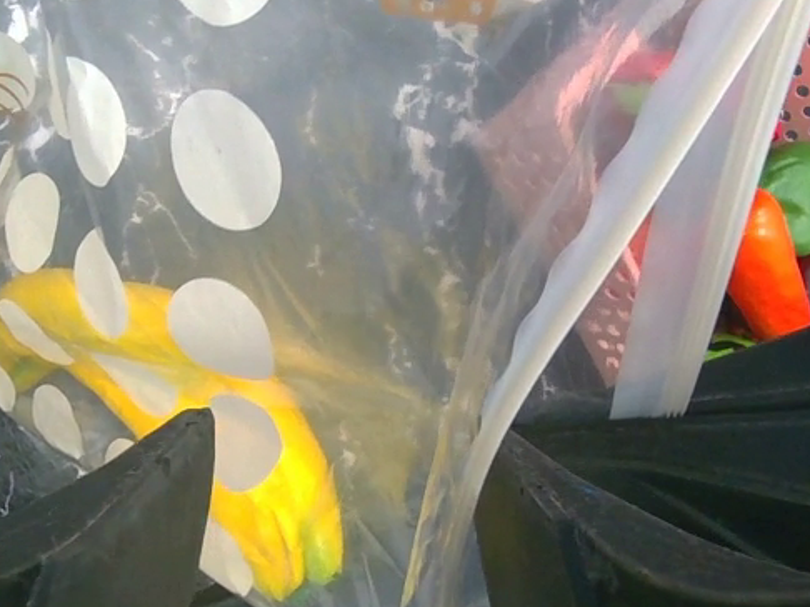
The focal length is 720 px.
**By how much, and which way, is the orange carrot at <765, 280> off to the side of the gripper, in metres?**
right 0.244 metres

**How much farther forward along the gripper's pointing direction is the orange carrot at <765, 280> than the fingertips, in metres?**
roughly 0.211 metres

